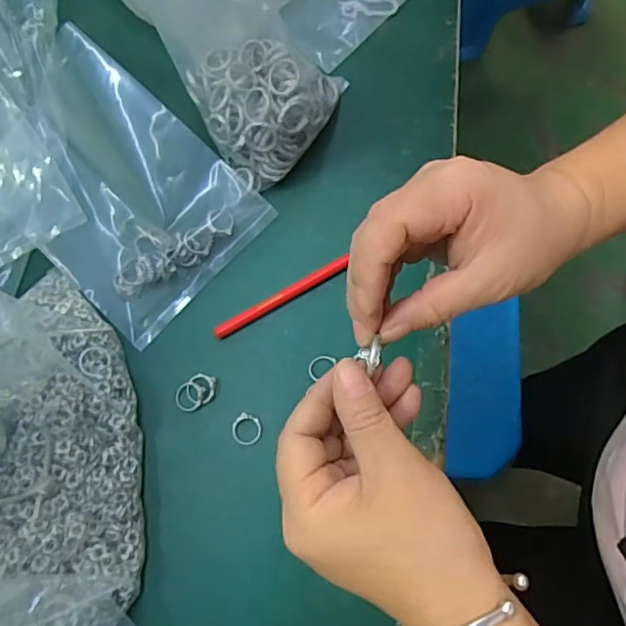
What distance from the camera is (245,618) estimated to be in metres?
0.36

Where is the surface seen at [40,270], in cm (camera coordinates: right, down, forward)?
(-20.4, -3.2, 41.1)

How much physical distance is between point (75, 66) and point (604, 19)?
1.49m

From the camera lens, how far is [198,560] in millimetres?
373

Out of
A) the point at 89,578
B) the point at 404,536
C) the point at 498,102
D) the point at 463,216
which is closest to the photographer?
the point at 404,536

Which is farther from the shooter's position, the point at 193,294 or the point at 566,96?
the point at 566,96

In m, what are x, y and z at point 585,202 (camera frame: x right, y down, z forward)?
(0.122, -0.049, 0.248)

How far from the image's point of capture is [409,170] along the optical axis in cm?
45.1

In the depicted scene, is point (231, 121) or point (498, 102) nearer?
point (231, 121)

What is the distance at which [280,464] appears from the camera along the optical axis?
23.0 centimetres

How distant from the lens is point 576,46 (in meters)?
1.37

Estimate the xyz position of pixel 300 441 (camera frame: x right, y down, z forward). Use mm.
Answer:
(-5, 54, 231)

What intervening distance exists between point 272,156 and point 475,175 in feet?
0.73

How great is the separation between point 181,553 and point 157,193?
0.26m

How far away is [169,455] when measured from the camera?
390 mm

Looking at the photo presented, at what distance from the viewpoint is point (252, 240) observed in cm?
43.3

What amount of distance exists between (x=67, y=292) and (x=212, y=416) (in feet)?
0.45

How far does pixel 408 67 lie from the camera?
487mm

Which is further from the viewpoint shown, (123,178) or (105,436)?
(123,178)

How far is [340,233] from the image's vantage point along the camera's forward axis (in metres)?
0.44

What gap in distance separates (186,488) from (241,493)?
3.9 cm

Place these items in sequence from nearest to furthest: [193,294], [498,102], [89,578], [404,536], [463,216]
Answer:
[404,536]
[463,216]
[89,578]
[193,294]
[498,102]

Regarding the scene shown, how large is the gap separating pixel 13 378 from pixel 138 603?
17.1 centimetres
